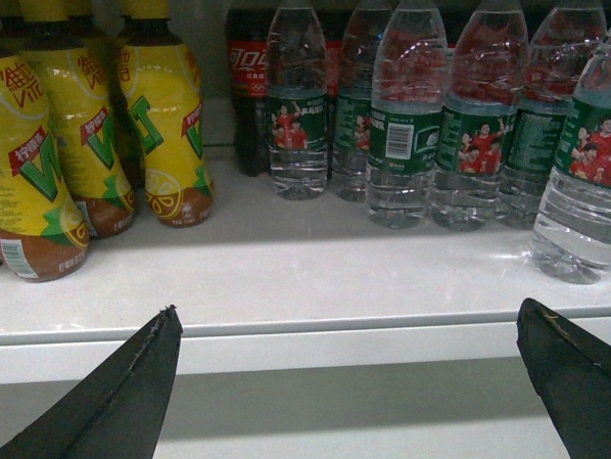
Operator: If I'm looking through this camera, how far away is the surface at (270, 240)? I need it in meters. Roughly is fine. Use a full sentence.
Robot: From where the picture was taken, the surface at (270, 240) is about 0.40 meters away.
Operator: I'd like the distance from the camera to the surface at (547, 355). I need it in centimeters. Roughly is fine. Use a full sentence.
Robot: Measured from the camera, the surface at (547, 355) is 9 centimeters away.
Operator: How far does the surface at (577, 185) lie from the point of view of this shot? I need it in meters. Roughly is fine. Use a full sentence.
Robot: The range from the camera to the surface at (577, 185) is 0.30 meters.
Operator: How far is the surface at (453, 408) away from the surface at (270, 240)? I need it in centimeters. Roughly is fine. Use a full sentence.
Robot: The 3D distance between the surface at (453, 408) and the surface at (270, 240) comes to 33 centimeters.
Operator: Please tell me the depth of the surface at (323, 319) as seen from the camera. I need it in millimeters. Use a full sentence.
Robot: The z-distance from the camera to the surface at (323, 319) is 301 millimeters.
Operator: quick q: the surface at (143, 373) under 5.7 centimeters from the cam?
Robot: No.
